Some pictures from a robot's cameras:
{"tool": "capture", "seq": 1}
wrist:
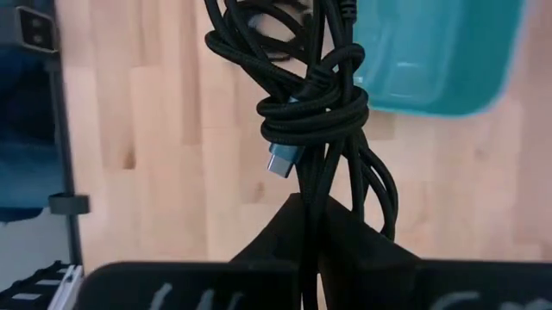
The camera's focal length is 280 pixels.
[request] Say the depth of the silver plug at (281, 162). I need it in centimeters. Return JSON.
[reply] {"estimate_cm": 9.3}
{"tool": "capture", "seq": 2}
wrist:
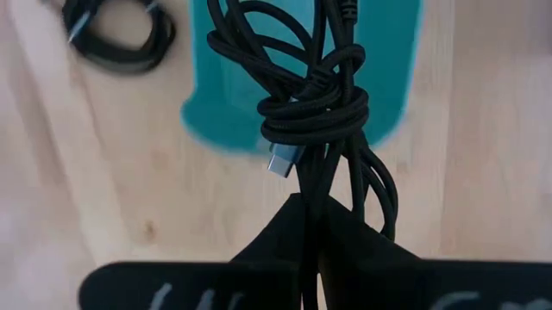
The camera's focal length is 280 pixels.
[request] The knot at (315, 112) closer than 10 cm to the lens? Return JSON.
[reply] {"estimate": true}
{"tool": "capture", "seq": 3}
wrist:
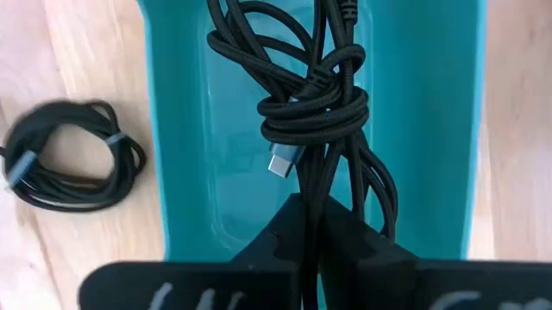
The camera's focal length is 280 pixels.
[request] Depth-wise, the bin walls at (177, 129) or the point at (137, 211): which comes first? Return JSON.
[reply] {"estimate": "bin walls at (177, 129)"}
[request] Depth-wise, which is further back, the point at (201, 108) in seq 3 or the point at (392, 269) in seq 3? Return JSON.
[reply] {"estimate": "point at (201, 108) in seq 3"}
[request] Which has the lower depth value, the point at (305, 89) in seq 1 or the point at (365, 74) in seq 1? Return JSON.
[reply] {"estimate": "point at (305, 89) in seq 1"}
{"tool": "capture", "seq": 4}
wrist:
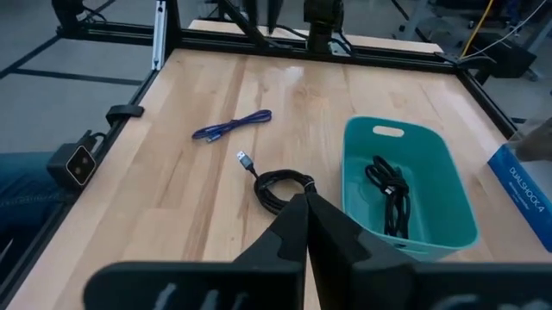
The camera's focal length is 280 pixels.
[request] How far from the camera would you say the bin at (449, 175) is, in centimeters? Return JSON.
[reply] {"estimate_cm": 36.7}
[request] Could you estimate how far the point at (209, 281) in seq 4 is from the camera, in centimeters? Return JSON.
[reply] {"estimate_cm": 3.5}
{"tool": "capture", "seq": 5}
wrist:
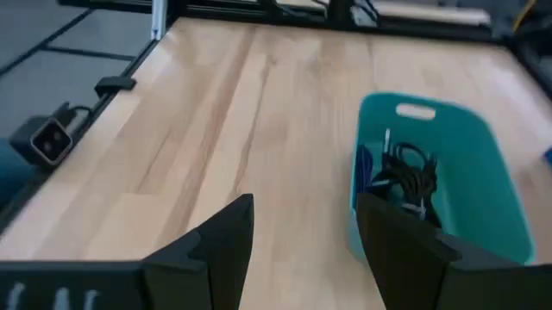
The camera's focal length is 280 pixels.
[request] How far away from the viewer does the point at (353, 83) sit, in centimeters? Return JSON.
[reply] {"estimate_cm": 48.0}
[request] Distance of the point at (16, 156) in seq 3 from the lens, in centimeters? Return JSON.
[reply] {"estimate_cm": 17.3}
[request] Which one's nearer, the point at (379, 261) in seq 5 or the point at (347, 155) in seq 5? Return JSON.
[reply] {"estimate": "point at (379, 261) in seq 5"}
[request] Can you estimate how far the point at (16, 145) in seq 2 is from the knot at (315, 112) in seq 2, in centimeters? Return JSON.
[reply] {"estimate_cm": 31.2}
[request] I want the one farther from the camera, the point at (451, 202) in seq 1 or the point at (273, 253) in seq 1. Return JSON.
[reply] {"estimate": "point at (451, 202) in seq 1"}
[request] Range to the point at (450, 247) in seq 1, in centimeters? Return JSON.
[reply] {"estimate_cm": 33.3}
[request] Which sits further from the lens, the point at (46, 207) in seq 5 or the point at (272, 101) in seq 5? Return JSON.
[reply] {"estimate": "point at (272, 101) in seq 5"}
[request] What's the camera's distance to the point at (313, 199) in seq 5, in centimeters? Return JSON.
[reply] {"estimate_cm": 32.5}
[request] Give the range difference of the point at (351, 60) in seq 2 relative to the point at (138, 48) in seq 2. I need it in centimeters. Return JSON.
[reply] {"estimate_cm": -14.3}
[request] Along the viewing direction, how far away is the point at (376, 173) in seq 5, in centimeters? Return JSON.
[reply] {"estimate_cm": 35.2}
